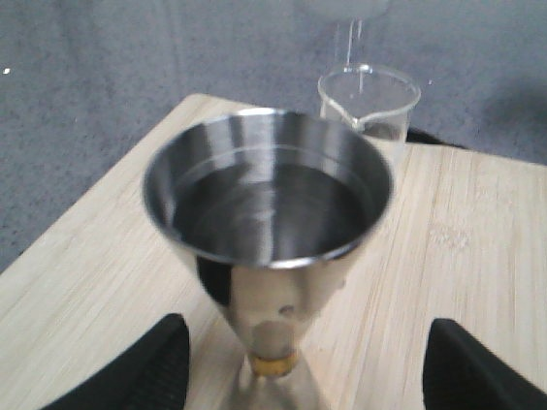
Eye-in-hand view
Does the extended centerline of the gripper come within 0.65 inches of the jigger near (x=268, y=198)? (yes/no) no
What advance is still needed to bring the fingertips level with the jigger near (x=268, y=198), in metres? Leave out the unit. 0.017
